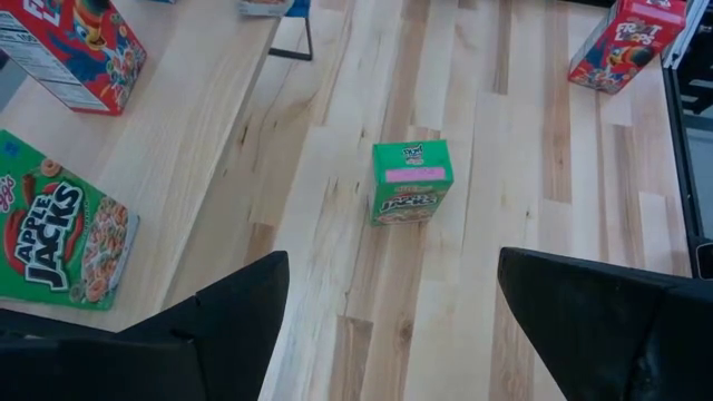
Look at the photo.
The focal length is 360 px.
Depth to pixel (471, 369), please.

382 mm

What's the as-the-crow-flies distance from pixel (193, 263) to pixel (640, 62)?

618 mm

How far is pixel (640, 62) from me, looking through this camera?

470 mm

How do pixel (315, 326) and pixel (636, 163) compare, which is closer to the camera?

pixel (315, 326)

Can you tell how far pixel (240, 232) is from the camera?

429 mm

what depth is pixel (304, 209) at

442 mm

